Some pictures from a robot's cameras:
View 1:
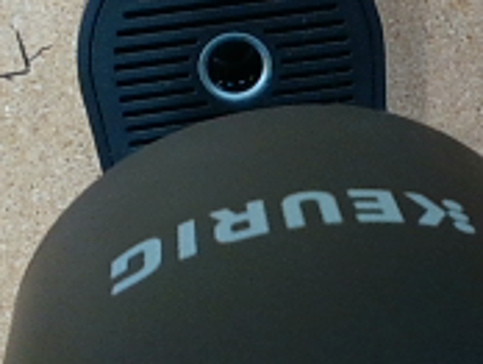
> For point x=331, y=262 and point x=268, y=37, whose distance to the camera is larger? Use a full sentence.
In terms of distance to the camera, between point x=331, y=262 and point x=268, y=37 the larger belongs to point x=268, y=37.
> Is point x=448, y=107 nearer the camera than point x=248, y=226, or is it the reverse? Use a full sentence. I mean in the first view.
From the camera's viewpoint, the closer of point x=448, y=107 and point x=248, y=226 is point x=248, y=226.
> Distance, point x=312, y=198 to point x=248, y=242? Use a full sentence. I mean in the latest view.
The real-world distance between point x=312, y=198 and point x=248, y=242 is approximately 14 mm.
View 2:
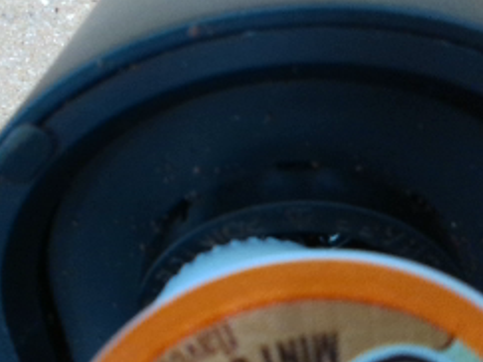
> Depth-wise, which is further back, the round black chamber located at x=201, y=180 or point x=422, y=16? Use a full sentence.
In this photo, of the round black chamber located at x=201, y=180 and point x=422, y=16, the more distant one is the round black chamber located at x=201, y=180.
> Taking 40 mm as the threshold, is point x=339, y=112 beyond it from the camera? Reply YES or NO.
YES
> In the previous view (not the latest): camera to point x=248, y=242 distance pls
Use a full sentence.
Looking through the camera, point x=248, y=242 is about 123 mm away.
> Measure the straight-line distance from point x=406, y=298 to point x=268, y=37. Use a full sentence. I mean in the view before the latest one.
The straight-line distance between point x=406, y=298 and point x=268, y=37 is 231 mm.
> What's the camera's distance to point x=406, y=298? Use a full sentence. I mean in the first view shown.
The depth of point x=406, y=298 is 109 mm.
